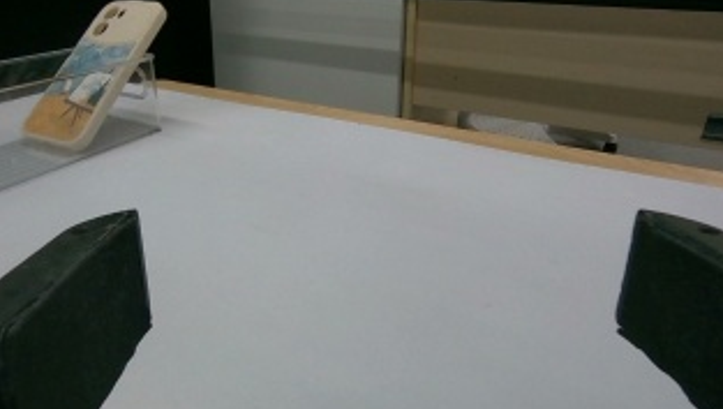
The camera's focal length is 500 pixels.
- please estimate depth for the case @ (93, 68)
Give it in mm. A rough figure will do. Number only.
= 446
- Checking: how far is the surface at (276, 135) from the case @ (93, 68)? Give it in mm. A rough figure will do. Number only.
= 177
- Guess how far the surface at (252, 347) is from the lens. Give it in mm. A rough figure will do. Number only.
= 229
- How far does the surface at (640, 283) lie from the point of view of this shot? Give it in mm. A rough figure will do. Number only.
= 92
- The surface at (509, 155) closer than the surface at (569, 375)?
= no
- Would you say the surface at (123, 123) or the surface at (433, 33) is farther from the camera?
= surface at (433, 33)
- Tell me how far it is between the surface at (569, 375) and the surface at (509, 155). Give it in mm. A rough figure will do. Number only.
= 253
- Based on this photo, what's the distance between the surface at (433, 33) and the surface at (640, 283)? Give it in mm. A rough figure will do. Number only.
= 1501
